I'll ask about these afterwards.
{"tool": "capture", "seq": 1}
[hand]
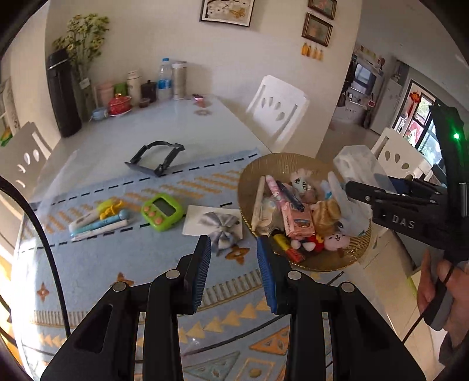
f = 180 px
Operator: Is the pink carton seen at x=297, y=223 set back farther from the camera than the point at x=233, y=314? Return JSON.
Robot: {"value": true}
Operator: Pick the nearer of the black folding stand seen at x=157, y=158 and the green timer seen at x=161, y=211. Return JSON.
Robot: {"value": "green timer"}
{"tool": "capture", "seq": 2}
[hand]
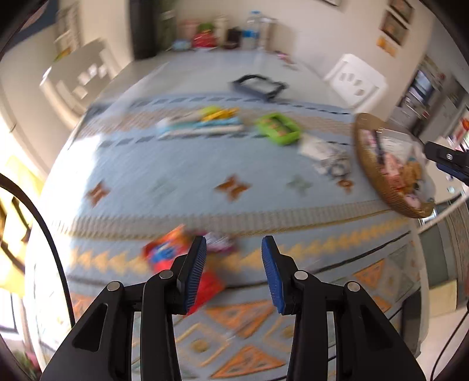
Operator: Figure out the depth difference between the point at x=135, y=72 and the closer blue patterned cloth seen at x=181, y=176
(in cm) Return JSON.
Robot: {"value_cm": 19.7}
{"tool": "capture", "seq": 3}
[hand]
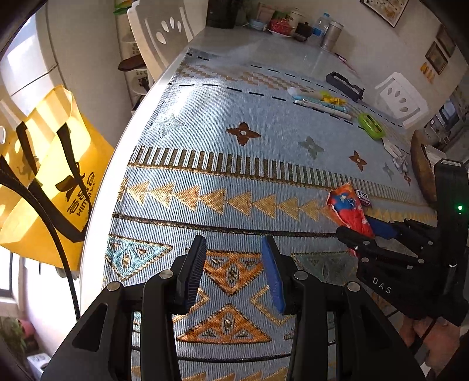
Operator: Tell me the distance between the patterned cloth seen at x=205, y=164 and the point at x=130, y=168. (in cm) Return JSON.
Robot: {"value_cm": 8.6}
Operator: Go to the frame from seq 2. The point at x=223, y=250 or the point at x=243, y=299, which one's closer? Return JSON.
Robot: {"value": "point at x=243, y=299"}
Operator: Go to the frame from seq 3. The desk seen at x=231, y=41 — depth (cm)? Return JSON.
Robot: {"value_cm": 39.3}
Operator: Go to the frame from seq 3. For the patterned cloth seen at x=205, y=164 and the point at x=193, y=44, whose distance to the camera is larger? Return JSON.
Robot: {"value": "point at x=193, y=44"}
